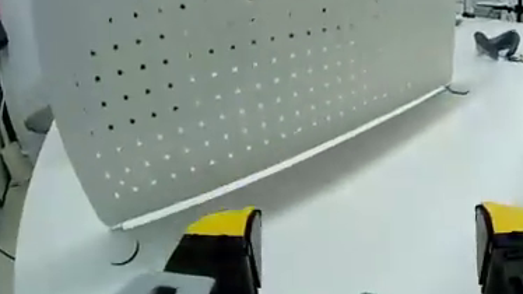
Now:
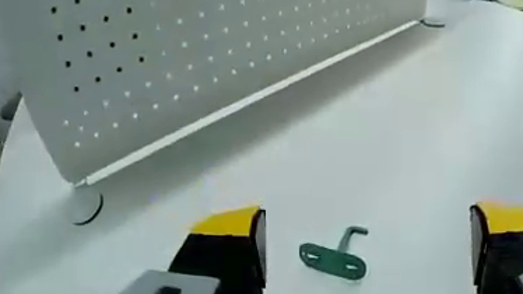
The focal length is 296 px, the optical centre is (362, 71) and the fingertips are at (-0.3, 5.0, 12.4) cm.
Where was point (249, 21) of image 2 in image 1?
[282, 97]
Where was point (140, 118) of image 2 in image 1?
[177, 178]
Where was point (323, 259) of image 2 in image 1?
out of view
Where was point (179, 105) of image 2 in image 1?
[214, 170]
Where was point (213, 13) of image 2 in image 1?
[249, 90]
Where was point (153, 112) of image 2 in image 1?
[189, 174]
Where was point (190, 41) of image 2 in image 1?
[227, 114]
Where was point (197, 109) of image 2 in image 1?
[230, 174]
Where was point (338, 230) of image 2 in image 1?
out of view
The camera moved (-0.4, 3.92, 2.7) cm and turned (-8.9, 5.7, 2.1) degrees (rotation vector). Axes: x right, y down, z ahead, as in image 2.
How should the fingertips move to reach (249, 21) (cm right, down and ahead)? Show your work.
Match in image 1: (282, 97)
Lens distortion: too large to triangulate
Depth ≈ 32.6 cm
Right of the camera ≈ -13.3 cm
Down from the camera ≈ -5.8 cm
From the fingertips = (right, down, depth) − fingertips = (-13.3, -5.8, 32.6) − (-0.3, 5.0, 12.4) = (-13.0, -10.8, 20.2) cm
Is that point where the fingertips would close? no
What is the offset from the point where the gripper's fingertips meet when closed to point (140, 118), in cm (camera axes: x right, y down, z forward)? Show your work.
Match in image 1: (177, 178)
Lens distortion: too large to triangulate
Depth ≈ 24.0 cm
Right of the camera ≈ -23.0 cm
Down from the camera ≈ 4.9 cm
From the fingertips = (right, down, depth) − fingertips = (-23.0, 4.9, 24.0) − (-0.3, 5.0, 12.4) = (-22.7, -0.1, 11.6) cm
Is that point where the fingertips would close? no
